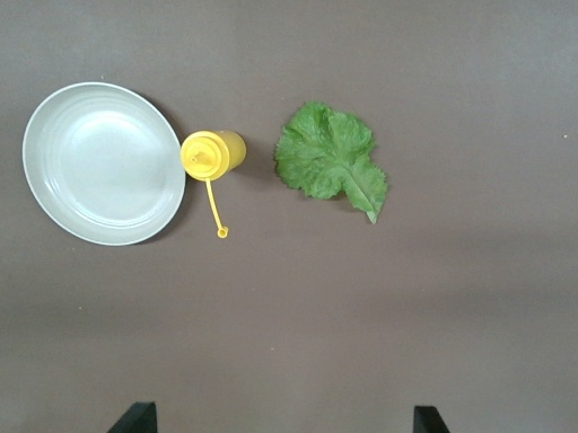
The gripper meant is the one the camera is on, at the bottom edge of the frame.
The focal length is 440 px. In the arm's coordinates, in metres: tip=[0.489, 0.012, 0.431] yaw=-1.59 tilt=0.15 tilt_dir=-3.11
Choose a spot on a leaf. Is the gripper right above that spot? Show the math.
Leaf: pixel (326, 144)
Going straight down, the gripper lands at: (303, 215)
Gap right in the picture ≈ 0.031 m
Gap up in the picture ≈ 0.091 m
Picture right, in the arm's axes = (cos(yaw), sin(yaw)) = (cos(-1.59), sin(-1.59)) = (-0.019, -1.000)
Picture up, in the arm's axes = (-sin(yaw), cos(yaw)) = (1.000, -0.019)
Move = gap right × picture right + gap up × picture up = 0.031 × (-0.019, -1.000) + 0.091 × (1.000, -0.019) = (0.090, -0.033) m
New position = tip + move = (0.489, 0.012) + (0.090, -0.033) = (0.579, -0.021) m
Length of the move = √(0.090² + (-0.033)²) = 0.096 m
Lined up (within 0.02 m)? 0.096 ≥ 0.02, so no
